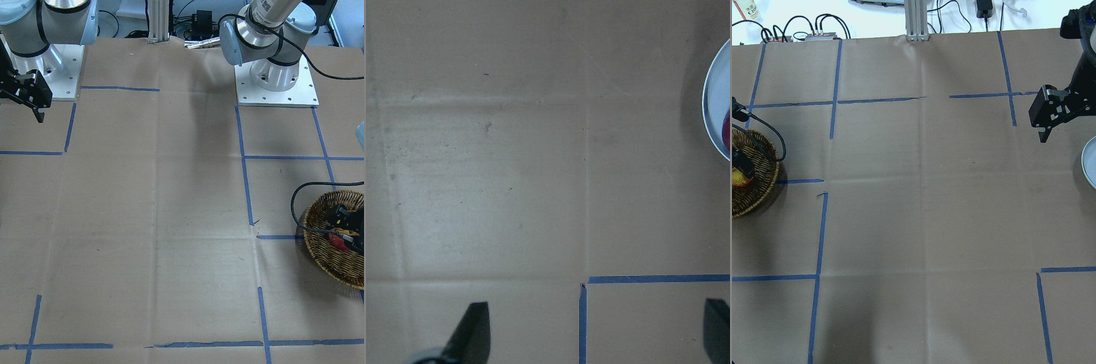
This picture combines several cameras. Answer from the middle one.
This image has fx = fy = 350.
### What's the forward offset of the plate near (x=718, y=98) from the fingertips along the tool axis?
10.7 inches.

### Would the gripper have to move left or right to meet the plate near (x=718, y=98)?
Right.

